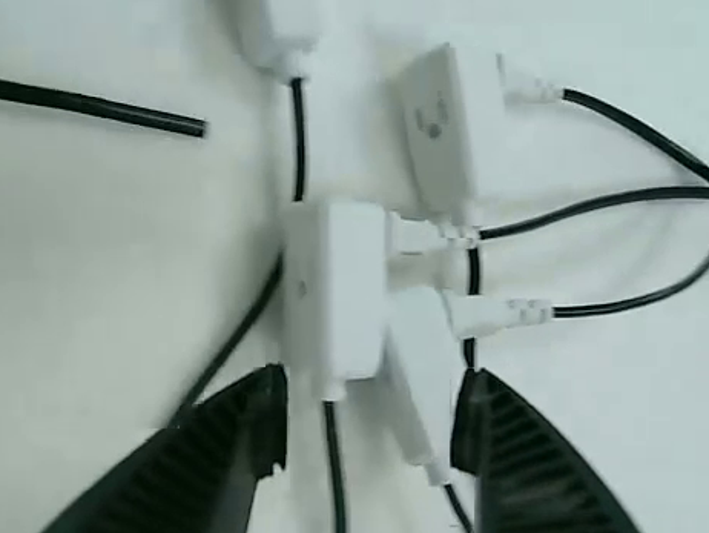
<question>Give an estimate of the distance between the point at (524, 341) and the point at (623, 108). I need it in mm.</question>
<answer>104 mm</answer>
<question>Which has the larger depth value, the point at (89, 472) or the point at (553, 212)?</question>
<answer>the point at (553, 212)</answer>
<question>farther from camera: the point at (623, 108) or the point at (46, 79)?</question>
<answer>the point at (623, 108)</answer>
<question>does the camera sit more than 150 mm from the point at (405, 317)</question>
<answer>yep</answer>
